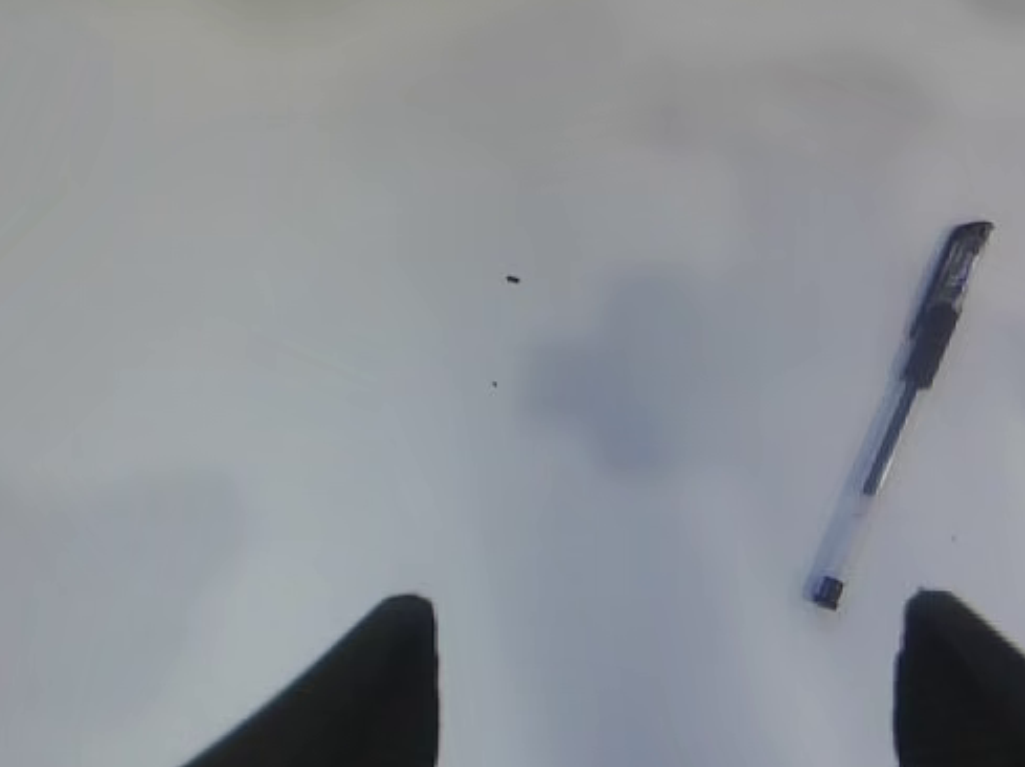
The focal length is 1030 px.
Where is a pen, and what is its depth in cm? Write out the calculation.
Pixel: (940, 309)
Edge pixels: (821, 604), (974, 222)
Size in pixels = √((974 − 821)² + (604 − 222)²) = 412 px
Real size ≈ 14.7 cm
Depth = focal length × real size ÷ size in pixels = 1030 × 14.7 ÷ 412 = 36.8 cm
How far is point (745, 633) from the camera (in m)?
0.324
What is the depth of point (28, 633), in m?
0.288
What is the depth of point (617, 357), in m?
0.338
